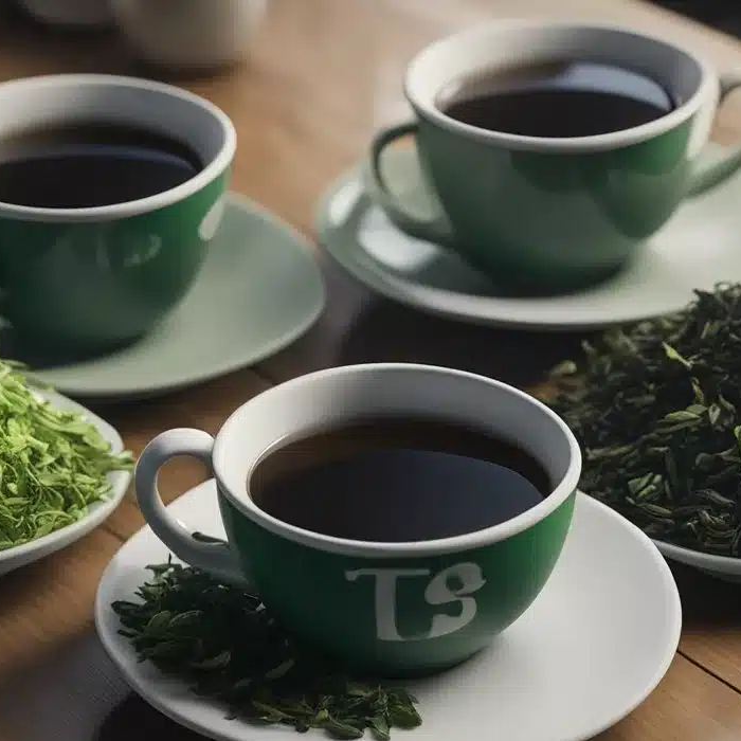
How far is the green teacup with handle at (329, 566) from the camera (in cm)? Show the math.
Edge pixels: (135, 499), (576, 499)
Physical size ≈ 12.1 cm
Size in pixels = 576 − 135 = 441 px
Focal length ≈ 3180 px
Distance = focal length × physical size ÷ size in pixels = 3180 × 12.1 ÷ 441 = 87.3 cm
